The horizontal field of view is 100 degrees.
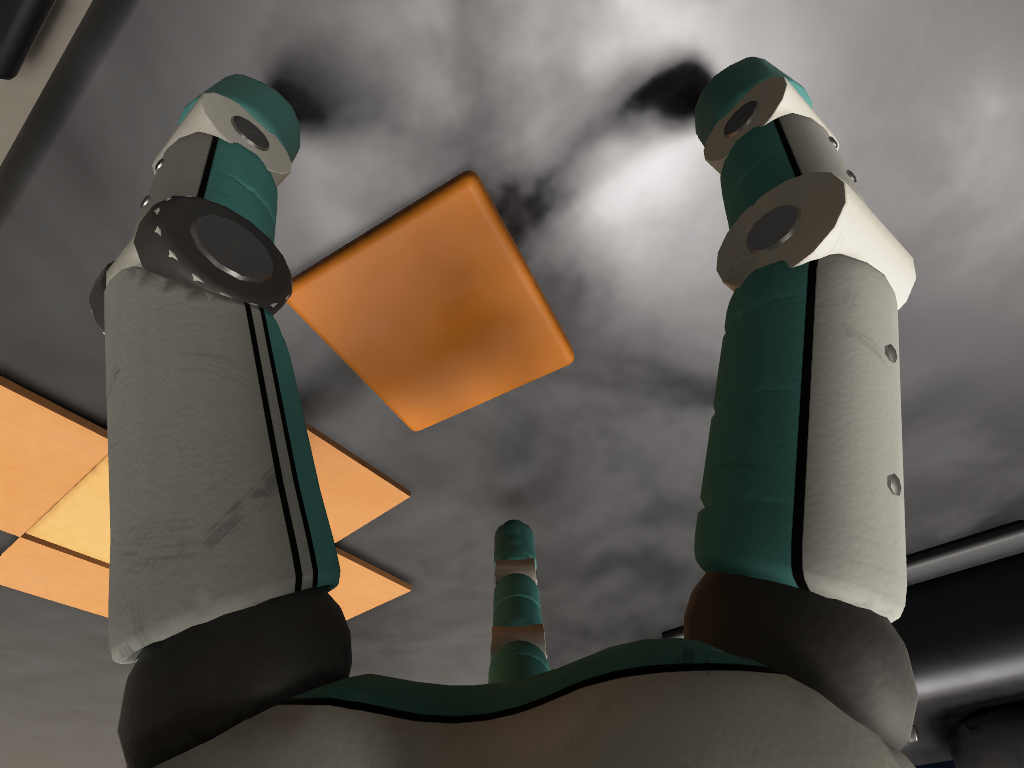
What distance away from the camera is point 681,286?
144 millimetres

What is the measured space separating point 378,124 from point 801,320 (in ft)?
0.361

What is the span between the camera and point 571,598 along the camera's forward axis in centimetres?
27.9

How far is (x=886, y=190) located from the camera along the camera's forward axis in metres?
0.127

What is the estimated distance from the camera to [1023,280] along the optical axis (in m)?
0.147

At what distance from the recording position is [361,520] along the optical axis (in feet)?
0.690

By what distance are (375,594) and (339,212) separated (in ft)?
0.717

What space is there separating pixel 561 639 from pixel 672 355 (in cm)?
25.5

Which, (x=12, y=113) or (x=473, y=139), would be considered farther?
(x=12, y=113)

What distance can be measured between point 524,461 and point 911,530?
9.04 inches

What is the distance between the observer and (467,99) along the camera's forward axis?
0.358 ft

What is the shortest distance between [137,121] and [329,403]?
9.8 centimetres

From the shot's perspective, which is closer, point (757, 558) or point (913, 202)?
point (757, 558)

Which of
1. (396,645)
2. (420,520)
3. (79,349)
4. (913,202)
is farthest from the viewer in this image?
(396,645)

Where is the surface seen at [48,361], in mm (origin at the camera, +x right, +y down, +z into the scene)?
(-164, -8, 153)

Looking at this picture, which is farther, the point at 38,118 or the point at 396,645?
the point at 396,645

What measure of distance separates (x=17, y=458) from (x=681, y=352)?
0.873ft

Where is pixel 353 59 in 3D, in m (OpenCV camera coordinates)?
(-0.038, -0.078, 0.103)

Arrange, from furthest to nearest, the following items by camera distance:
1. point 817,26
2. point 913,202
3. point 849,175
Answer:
point 913,202
point 817,26
point 849,175

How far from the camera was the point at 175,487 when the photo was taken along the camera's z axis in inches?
1.60

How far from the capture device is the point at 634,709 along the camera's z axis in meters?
0.030

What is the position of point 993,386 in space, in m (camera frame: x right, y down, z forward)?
(0.198, 0.001, 0.177)

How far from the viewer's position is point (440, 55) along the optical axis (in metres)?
0.103
